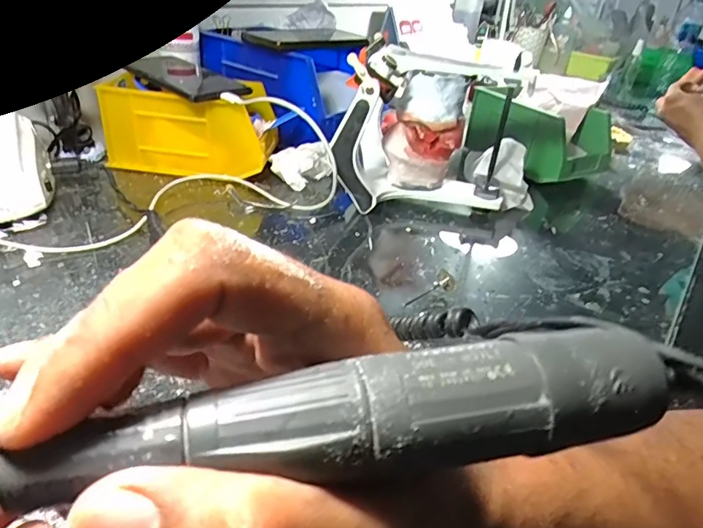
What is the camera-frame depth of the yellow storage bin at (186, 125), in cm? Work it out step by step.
Edge pixels: (100, 118), (278, 139)
Actual size parallel to the image plane ~ 19.7 cm
Size in the image = sqrt((278 - 100)**2 + (139 - 118)**2) = 179 px
Focal length ~ 510 px
Distance from the camera = focal length * actual size / size in the image = 510 * 19.7 / 179 = 56.1 cm
